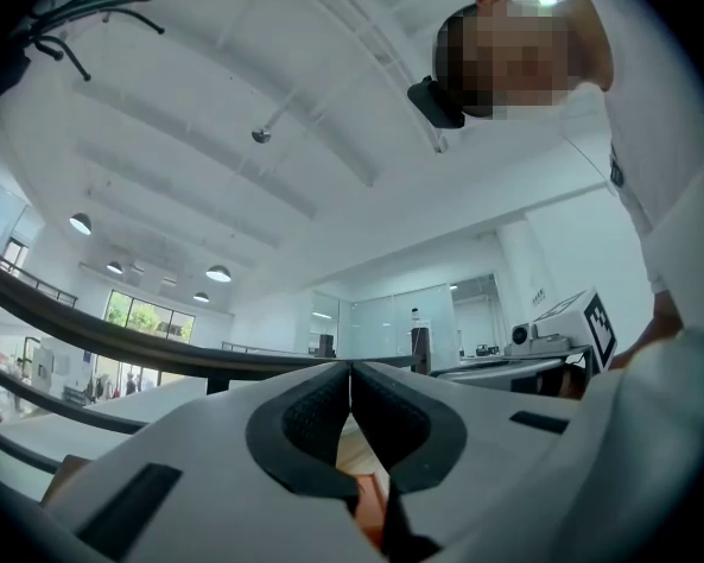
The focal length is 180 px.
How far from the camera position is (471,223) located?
5.337 feet

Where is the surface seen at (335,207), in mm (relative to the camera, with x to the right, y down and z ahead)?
(-351, -1581, 3632)

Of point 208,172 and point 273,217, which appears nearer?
point 208,172

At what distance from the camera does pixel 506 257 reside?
10.204 feet

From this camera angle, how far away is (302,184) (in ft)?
10.483

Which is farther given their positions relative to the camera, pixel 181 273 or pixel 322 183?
pixel 181 273

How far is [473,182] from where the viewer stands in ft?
5.735

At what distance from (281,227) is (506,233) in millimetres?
5104

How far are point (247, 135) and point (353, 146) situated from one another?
1749mm

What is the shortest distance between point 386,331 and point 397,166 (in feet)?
12.040

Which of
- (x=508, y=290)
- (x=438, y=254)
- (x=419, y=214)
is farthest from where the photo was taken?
(x=438, y=254)

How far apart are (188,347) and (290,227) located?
14.640 ft

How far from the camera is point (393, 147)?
242.8 centimetres

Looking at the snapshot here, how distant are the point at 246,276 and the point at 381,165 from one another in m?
5.729

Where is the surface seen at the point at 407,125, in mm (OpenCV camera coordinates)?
(825, -2277, 2057)

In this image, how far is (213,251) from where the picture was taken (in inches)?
178.56

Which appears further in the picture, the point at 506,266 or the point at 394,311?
the point at 394,311

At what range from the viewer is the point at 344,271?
2.882m

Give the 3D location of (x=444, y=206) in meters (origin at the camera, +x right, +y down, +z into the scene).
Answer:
(1.118, -0.904, 1.930)

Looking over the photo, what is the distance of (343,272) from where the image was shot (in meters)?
2.915

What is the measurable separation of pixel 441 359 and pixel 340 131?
453.9 cm

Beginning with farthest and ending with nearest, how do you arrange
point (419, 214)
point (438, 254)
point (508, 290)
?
point (438, 254) → point (508, 290) → point (419, 214)

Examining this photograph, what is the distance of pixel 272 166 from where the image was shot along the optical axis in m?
2.773
